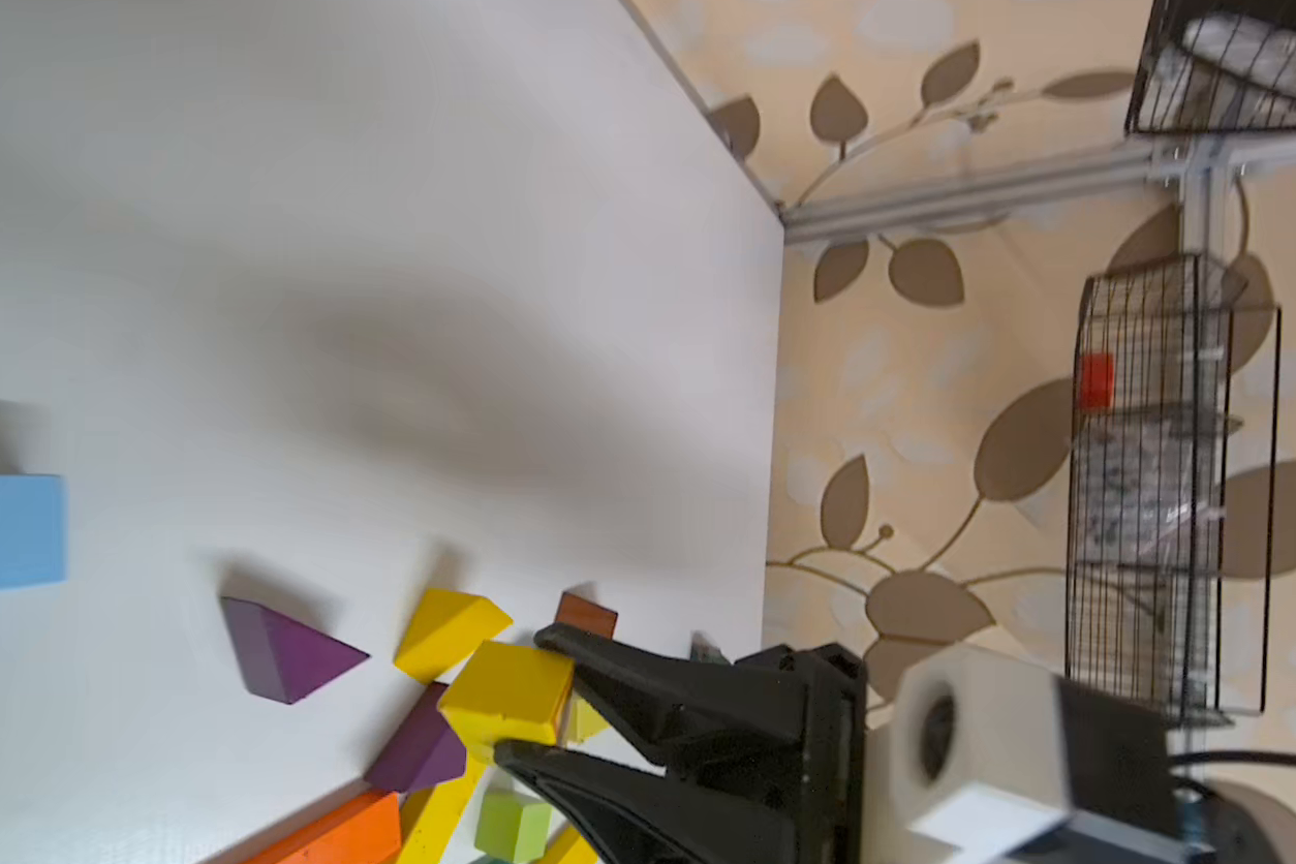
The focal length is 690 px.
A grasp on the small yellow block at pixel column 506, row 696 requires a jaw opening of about 0.032 m.
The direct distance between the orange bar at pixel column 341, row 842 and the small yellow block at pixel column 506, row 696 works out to 0.174 m.
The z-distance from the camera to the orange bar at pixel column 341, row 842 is 0.309 m.
